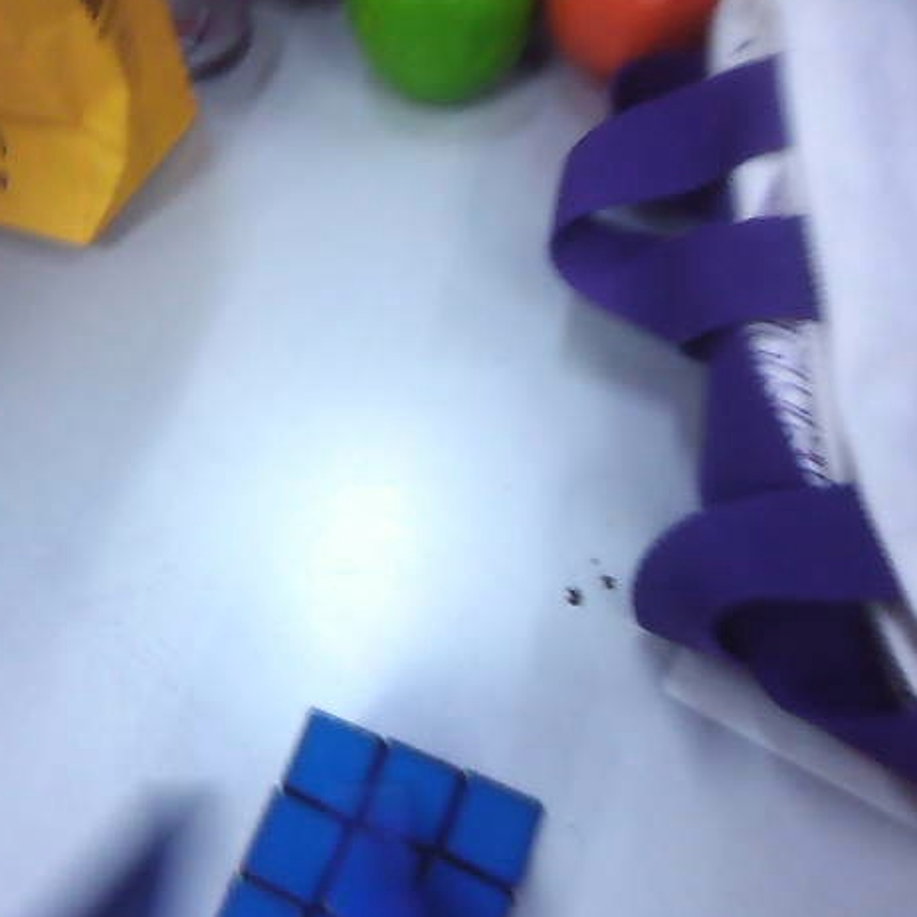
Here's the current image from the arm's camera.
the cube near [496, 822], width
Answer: 17 millimetres.
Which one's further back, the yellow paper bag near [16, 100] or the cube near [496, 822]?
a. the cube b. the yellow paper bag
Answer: b. the yellow paper bag
